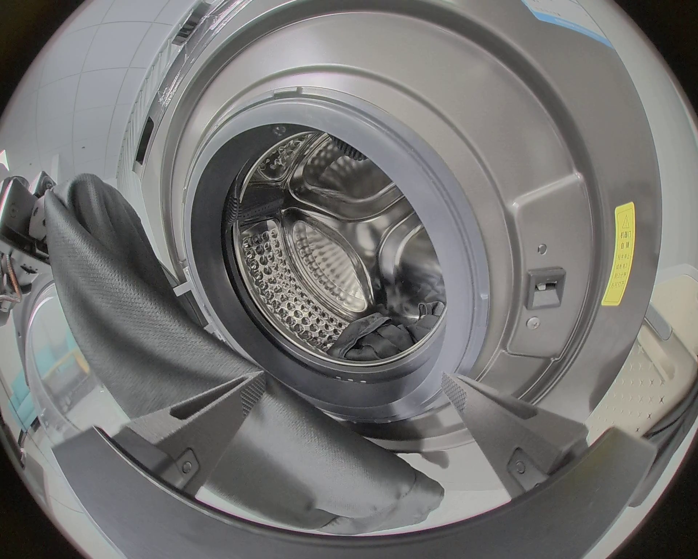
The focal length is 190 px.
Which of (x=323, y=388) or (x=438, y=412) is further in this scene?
(x=323, y=388)

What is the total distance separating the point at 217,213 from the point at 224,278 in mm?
98

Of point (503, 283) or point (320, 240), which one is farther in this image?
point (320, 240)

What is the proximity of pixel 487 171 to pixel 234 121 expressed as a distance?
0.162 metres

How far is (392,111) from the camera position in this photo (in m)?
0.070

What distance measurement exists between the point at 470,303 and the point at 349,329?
304 millimetres

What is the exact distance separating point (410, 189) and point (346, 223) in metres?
0.331

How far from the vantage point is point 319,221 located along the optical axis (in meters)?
0.436

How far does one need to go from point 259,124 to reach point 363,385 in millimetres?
287

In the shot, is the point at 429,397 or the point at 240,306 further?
the point at 240,306

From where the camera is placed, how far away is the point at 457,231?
78mm

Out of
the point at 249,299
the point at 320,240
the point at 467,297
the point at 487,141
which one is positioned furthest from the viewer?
the point at 320,240

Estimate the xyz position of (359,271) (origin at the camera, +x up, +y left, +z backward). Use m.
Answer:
(0.019, -0.023, -0.438)

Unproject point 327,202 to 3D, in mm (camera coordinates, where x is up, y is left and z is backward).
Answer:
(174, 49, -405)

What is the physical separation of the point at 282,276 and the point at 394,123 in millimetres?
459

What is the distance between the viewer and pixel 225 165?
142 mm

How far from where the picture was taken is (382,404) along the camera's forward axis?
167mm

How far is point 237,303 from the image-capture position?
0.876ft

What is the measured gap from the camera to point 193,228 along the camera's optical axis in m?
0.178

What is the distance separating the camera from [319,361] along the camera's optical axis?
0.928 ft

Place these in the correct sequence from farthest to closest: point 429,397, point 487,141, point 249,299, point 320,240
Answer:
point 320,240 → point 249,299 → point 429,397 → point 487,141

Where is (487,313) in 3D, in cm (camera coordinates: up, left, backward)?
(-1.8, -7.3, -8.6)

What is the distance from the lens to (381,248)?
15.10 inches
